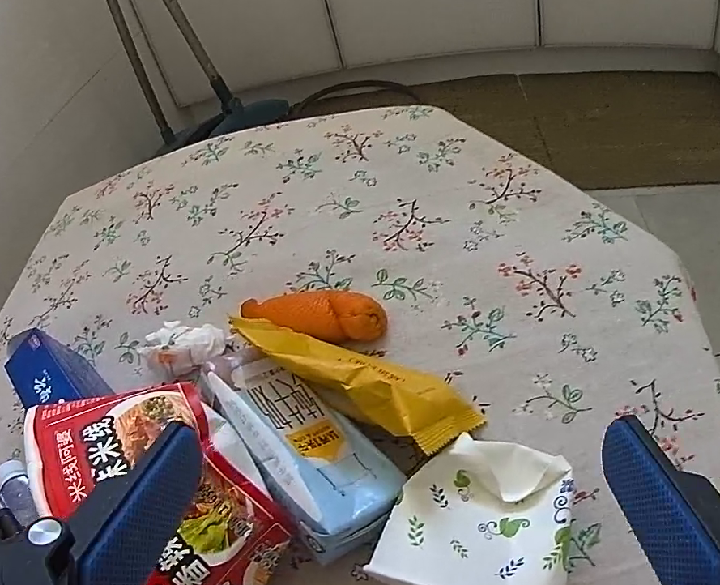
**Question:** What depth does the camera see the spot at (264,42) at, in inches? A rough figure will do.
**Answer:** The camera is 36 inches from the spot at (264,42).

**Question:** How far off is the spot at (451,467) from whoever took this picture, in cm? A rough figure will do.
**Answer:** It's roughly 21 centimetres from the lens.

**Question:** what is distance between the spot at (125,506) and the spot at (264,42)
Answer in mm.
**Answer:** Just about 1001 millimetres.

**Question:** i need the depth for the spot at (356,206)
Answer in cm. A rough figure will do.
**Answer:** 38 centimetres from the camera.

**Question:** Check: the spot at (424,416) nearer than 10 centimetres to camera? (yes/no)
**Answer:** No.

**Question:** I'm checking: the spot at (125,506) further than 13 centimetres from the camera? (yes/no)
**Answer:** No.

